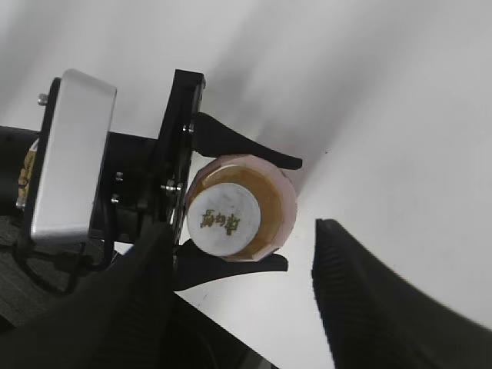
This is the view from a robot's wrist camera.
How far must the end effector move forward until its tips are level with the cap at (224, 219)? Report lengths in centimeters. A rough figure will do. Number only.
4
